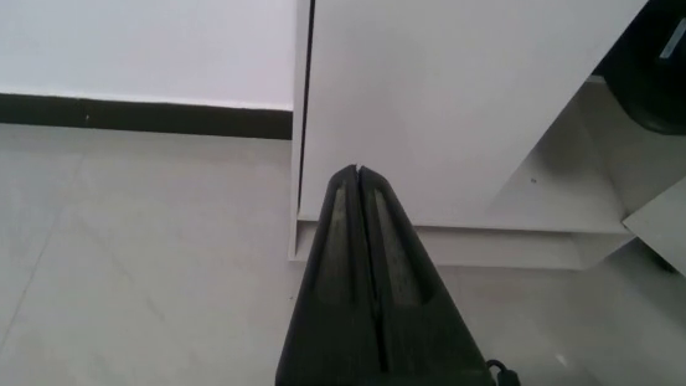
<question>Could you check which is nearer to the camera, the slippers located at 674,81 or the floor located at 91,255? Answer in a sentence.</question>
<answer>The slippers are closer.</answer>
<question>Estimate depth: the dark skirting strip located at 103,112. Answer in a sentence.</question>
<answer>The camera is 24.1 in from the dark skirting strip located at 103,112.</answer>
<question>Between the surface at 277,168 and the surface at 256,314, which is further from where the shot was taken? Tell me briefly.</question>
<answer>Probably the surface at 277,168.</answer>
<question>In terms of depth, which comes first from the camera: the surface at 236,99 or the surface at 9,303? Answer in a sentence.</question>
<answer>It looks like the surface at 9,303 is nearer.</answer>
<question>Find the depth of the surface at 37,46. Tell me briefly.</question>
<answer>Depth: 20.9 in.</answer>
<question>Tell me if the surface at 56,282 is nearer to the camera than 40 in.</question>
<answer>Yep</answer>
